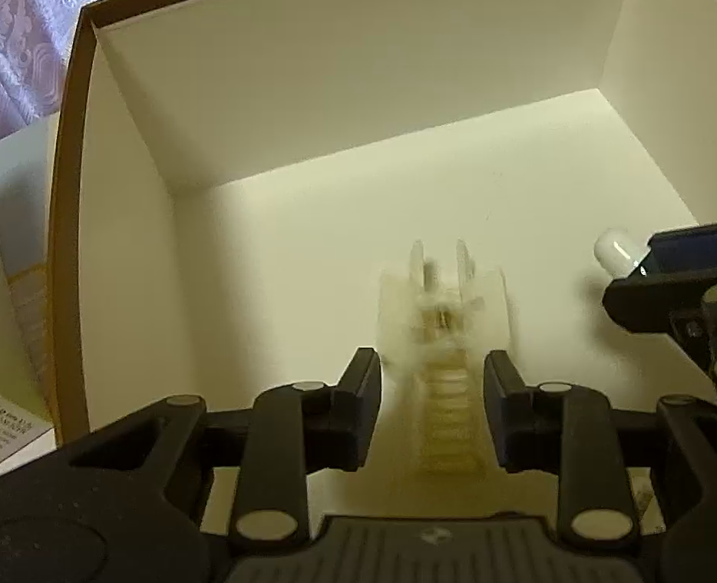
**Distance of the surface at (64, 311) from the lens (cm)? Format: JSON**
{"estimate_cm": 12.2}

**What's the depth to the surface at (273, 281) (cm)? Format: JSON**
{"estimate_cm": 25.1}

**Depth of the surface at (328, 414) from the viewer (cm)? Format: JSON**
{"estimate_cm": 11.3}

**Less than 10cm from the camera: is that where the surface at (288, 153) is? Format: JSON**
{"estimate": false}

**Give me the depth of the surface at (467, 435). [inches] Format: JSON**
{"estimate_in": 6.8}

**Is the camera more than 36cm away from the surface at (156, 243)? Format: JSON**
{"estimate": false}

